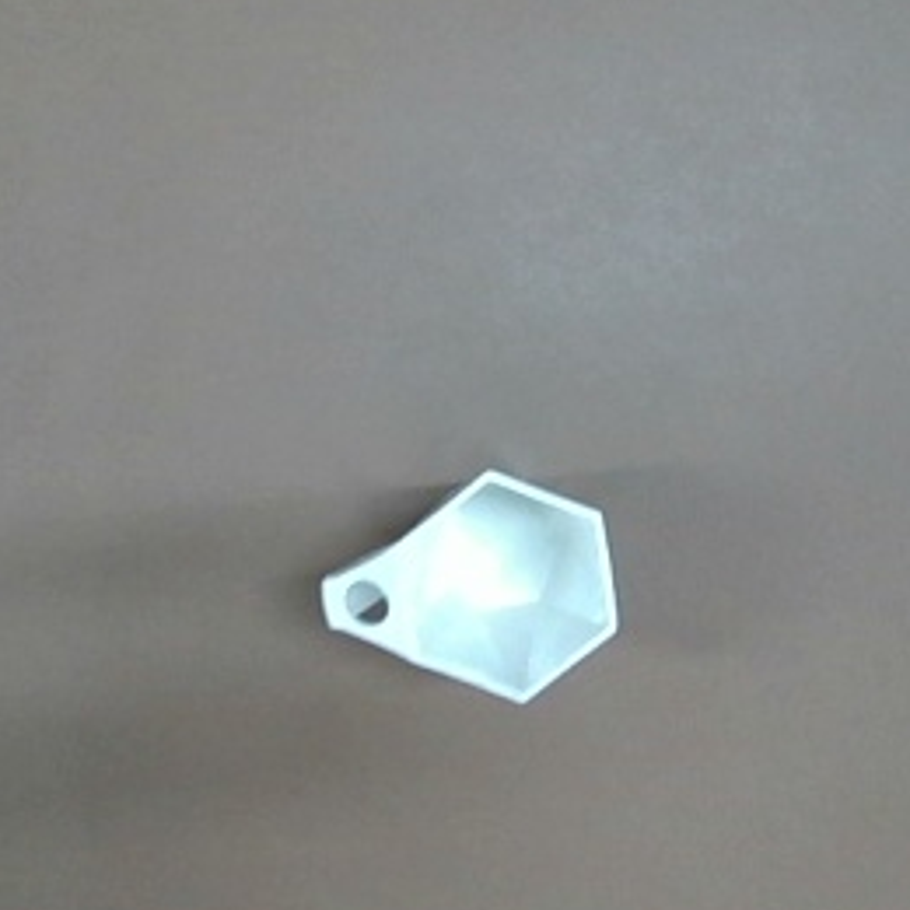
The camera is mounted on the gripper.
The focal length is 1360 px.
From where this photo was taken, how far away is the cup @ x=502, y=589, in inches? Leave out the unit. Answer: 23.4
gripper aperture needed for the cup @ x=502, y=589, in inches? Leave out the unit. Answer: 4.0
